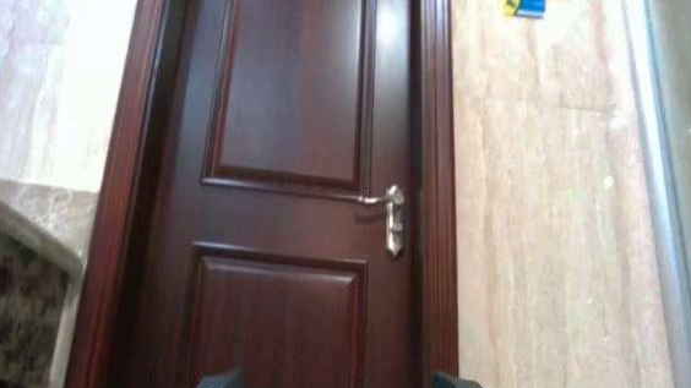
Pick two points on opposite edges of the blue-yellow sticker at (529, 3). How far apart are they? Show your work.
True size ≈ 11.6 cm
Edges: (504, 2), (544, 5)
Apparent size = √((544 - 504)² + (5 - 2)²) = 40 px
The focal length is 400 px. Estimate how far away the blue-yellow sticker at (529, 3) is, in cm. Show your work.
Depth = focal length · true size / apparent size = 400 · 11.6 / 40 = 116.0 cm
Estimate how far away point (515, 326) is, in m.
0.896
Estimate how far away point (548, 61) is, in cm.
107.2
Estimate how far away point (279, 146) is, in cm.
107.9
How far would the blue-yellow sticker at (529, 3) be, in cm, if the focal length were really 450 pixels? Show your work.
Depth = focal length · true size / apparent size = 450 · 11.6 / 40 = 130.5 cm
